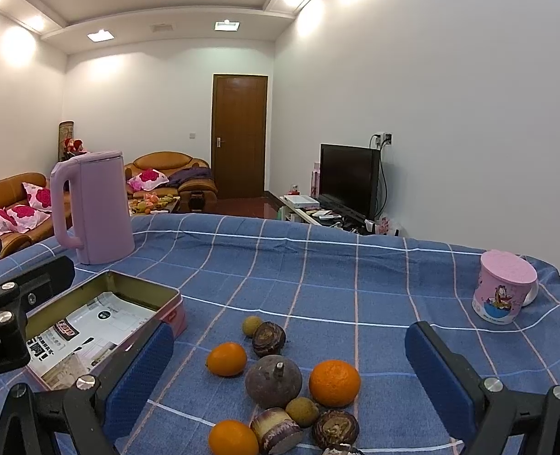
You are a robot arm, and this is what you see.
Measured from the camera, the table at (330, 274) is 0.45m away.
From where the picture was taken, point (297, 428) is about 0.17m away.
The distance between the lens and point (354, 173) is 1.80m.
Seen from the camera, point (179, 140) lies at a depth of 4.00m.
Between point (301, 37) and point (179, 55), the one that comes first in depth is point (301, 37).
